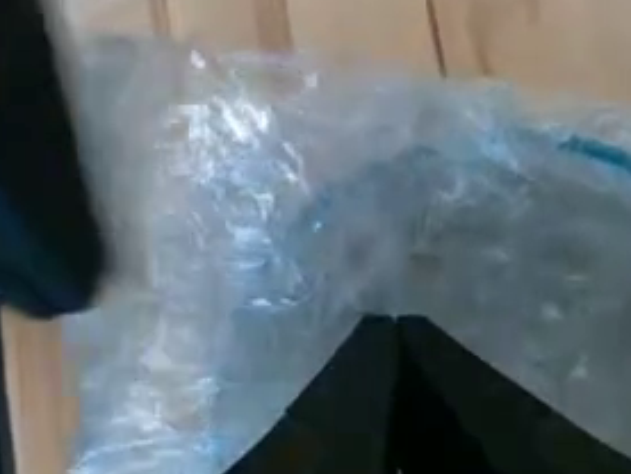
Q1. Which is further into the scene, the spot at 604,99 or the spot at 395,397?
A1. the spot at 604,99

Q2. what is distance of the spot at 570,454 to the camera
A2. 65 mm

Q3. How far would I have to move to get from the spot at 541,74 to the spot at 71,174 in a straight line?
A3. 139 mm

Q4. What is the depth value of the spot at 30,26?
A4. 91 mm

